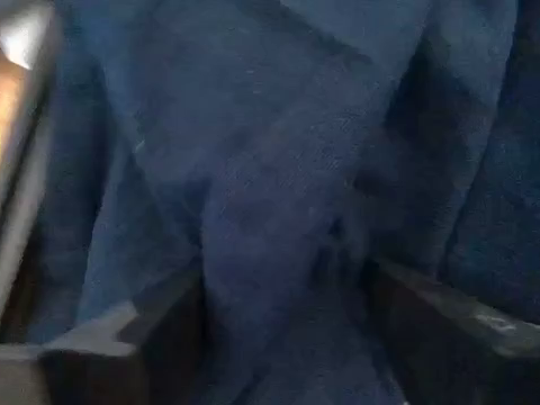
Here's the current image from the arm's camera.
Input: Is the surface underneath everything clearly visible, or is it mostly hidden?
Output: It is mostly hidden, because the view is nearly filled by what lies in front of the camera.
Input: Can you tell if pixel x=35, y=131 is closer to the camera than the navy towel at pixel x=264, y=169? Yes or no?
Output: no
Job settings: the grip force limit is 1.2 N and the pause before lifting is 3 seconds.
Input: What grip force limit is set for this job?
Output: The grip force limit is 1.2 N.
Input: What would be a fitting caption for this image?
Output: Gripper jaws close in on rumpled blue cloth.
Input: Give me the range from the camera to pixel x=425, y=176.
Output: 4 inches
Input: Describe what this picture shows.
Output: A blurry close-up of folded dark blue fabric, with dark gripper jaws at the lower left and lower right.
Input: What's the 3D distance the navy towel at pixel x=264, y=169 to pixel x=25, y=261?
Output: 4 inches
